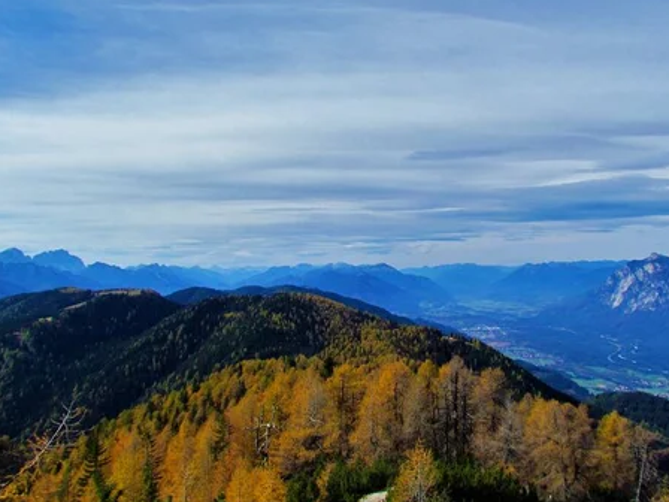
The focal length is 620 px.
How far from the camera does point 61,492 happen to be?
80.2m

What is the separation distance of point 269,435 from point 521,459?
104ft

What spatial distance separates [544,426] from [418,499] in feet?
111

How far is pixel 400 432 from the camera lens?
73.3 m

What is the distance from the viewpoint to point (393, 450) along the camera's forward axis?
71.2 meters

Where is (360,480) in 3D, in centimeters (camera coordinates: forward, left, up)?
(5841, -255, -2173)

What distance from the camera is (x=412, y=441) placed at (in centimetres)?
7382

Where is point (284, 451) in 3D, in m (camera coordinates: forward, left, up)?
(72.29, 5.71, -23.39)

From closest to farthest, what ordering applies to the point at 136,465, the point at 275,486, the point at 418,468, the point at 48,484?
the point at 418,468
the point at 275,486
the point at 48,484
the point at 136,465

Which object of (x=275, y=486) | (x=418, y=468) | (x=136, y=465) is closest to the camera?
(x=418, y=468)

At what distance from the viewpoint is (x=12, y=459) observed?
26299 mm

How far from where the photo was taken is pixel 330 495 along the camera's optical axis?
5735 centimetres

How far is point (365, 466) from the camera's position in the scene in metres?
62.3

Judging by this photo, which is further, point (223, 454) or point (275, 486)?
point (223, 454)

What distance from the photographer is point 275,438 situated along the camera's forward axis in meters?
79.5

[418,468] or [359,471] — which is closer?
[418,468]

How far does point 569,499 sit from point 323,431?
29938 millimetres

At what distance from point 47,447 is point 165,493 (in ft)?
194

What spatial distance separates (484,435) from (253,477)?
31.1 m

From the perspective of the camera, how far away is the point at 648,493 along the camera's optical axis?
75.3 meters

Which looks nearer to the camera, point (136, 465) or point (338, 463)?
point (338, 463)

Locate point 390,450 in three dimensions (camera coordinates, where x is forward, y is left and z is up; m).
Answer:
(70.50, -6.50, -22.90)

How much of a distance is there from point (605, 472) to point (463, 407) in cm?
1892
